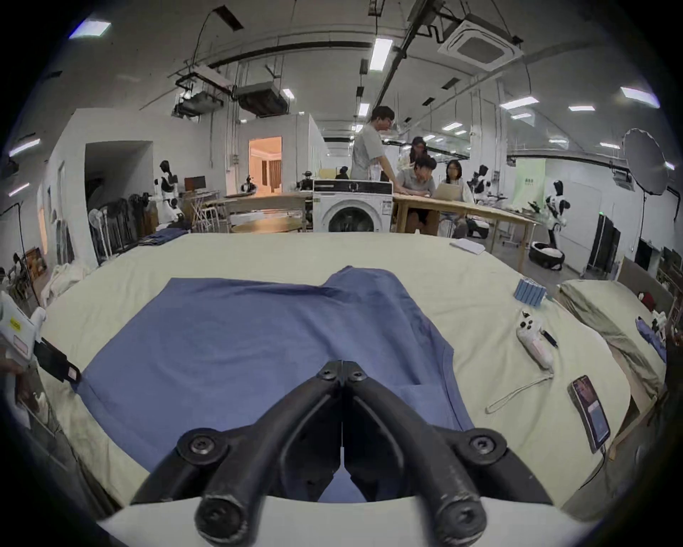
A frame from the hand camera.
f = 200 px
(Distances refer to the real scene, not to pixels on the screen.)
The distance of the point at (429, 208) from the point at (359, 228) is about fifty-nine centimetres.
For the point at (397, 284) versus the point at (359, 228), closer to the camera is the point at (397, 284).
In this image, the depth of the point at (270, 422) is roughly six centimetres.
